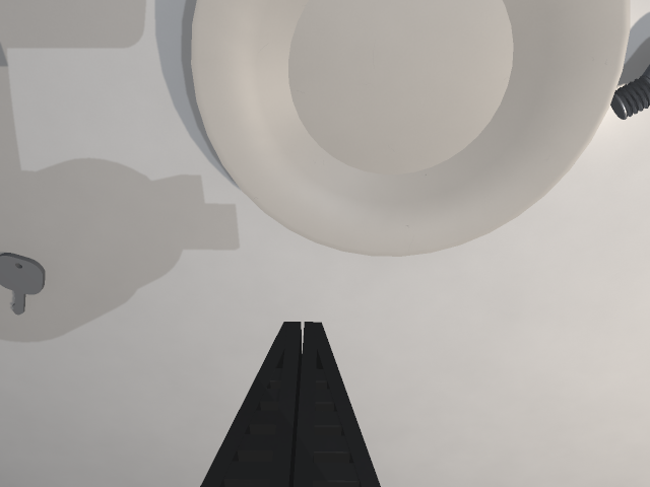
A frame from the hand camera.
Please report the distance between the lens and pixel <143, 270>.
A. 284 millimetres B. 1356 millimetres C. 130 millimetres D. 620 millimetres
A.
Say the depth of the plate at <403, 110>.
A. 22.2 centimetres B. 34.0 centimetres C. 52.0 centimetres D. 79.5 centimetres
A.
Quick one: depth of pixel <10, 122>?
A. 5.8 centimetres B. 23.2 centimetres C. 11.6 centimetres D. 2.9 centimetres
B.
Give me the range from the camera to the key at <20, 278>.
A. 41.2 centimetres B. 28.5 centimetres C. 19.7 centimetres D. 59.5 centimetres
B.
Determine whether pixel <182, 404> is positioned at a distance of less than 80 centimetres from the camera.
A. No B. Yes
B.
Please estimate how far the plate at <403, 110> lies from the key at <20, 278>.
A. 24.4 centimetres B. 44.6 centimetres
A.
